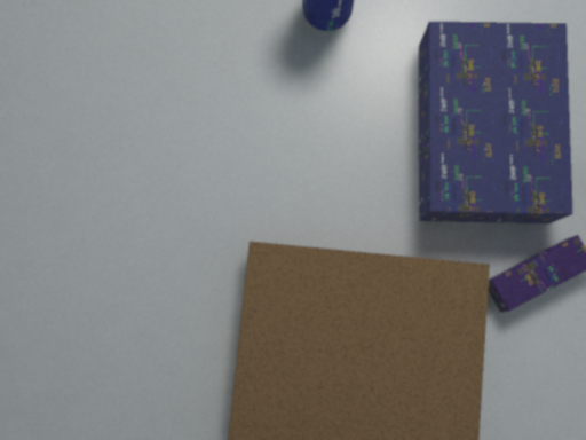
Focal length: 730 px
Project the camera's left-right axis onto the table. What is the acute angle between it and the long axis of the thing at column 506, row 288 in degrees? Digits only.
27

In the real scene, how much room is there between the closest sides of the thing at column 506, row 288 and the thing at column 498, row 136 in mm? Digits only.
20

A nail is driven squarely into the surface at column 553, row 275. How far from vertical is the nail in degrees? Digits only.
0

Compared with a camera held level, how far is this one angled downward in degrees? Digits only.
82

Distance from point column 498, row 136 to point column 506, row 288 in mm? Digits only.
144

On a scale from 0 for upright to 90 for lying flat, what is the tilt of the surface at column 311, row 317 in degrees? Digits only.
90

